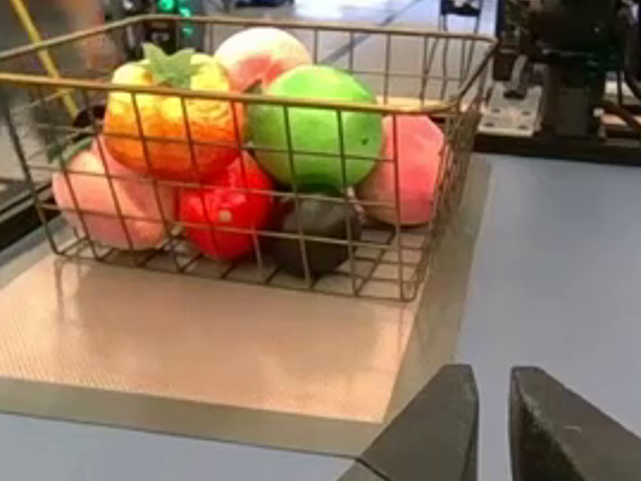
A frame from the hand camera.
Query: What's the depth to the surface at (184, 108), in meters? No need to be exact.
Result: 0.45 m or so.
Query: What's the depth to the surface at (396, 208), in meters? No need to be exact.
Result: 0.50 m or so.
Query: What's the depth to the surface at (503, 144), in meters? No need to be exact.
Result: 0.70 m or so.
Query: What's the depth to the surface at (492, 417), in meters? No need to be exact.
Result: 0.36 m or so.
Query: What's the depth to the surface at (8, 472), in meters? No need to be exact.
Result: 0.34 m or so.
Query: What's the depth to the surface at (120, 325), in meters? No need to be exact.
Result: 0.45 m or so.
